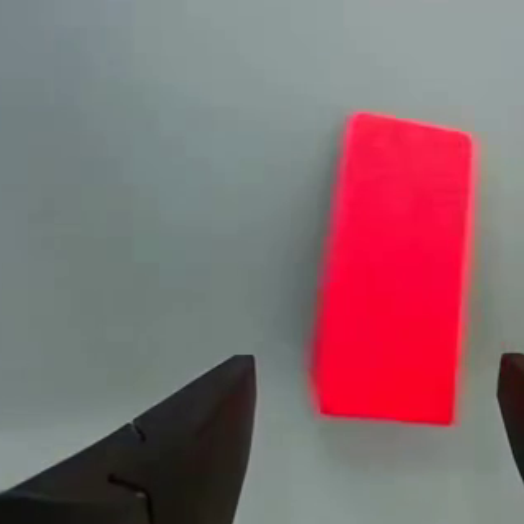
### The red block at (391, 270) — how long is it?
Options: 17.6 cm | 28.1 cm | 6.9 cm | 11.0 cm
6.9 cm

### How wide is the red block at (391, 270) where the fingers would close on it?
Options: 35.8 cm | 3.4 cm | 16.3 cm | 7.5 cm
3.4 cm

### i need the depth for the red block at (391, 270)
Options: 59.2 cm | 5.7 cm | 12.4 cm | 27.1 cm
12.4 cm

